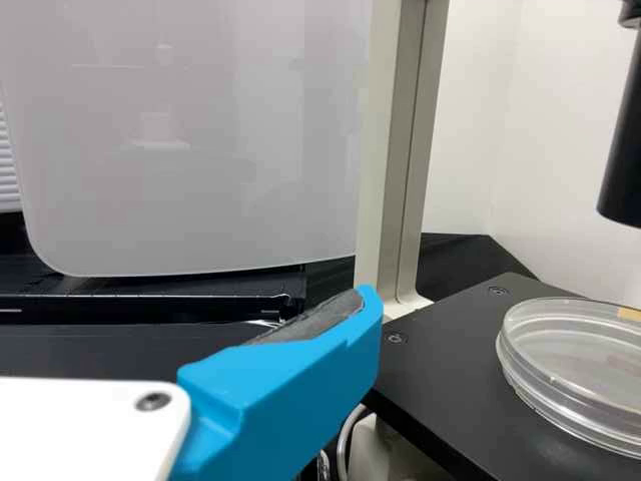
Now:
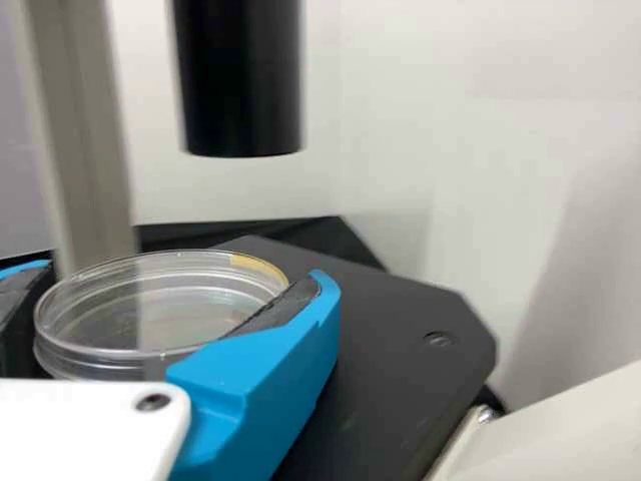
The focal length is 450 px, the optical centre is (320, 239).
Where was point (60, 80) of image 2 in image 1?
[401, 143]
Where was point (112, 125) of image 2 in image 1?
[423, 182]
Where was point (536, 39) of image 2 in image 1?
out of view
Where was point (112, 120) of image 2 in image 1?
[423, 177]
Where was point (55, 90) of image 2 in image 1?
[396, 152]
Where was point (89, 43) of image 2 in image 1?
[425, 112]
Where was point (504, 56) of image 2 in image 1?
out of view
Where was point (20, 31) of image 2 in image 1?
[385, 102]
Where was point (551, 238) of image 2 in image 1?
out of view
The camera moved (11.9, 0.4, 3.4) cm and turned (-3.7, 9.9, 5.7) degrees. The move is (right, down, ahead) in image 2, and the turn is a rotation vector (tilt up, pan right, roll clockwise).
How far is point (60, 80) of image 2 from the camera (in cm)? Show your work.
In image 1: (401, 143)
Lens distortion: small
Without the rotation = (401, 143) rotated by (3.7, -9.9, -5.7) degrees = (312, 110)
Shift in x = 312 - 60 = 252 px
Pixels from centre = 312 - 320 = -8 px
Depth = (focal length * move right - pixels from centre * move ahead) / shift = (450 * 11.9 - (-8) * 3.4) / 252 = (5355 - (-27.2)) / 252 = 5382.2 / 252 = 21.4 cm
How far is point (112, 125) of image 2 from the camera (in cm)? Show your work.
In image 1: (423, 182)
Lens distortion: small
Without the rotation = (423, 182) rotated by (3.7, -9.9, -5.7) degrees = (337, 148)
Shift in x = 337 - 112 = 225 px
Pixels from centre = 337 - 320 = 17 px
Depth = (focal length * move right - pixels from centre * move ahead) / shift = (450 * 11.9 - 17 * 3.4) / 225 = (5355 - 57.8) / 225 = 5297.2 / 225 = 23.5 cm
